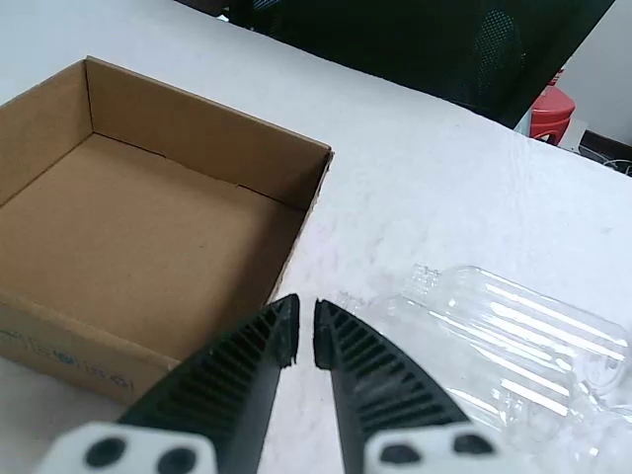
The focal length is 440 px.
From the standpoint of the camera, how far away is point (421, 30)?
0.59 meters

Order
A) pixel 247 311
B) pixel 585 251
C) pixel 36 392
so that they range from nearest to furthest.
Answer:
1. pixel 36 392
2. pixel 247 311
3. pixel 585 251

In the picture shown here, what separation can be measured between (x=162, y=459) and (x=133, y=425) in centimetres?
1.5

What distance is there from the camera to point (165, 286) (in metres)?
0.24

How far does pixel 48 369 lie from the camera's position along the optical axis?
0.20m

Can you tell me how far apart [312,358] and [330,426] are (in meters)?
0.04

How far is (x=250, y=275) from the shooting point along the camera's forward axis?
264 millimetres

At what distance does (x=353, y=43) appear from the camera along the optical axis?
0.64 metres

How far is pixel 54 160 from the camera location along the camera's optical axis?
0.929 feet

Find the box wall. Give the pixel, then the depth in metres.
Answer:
(197, 134), 0.288 metres

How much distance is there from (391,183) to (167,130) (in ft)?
0.56

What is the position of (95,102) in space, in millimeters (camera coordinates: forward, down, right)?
(294, -89, -151)

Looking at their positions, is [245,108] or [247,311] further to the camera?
[245,108]

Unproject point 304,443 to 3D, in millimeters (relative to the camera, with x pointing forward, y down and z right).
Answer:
(207, 96, -10)

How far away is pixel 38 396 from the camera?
19.4 centimetres

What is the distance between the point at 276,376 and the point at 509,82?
0.60 metres

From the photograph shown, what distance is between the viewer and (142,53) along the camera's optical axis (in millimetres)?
397

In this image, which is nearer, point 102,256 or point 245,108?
point 102,256
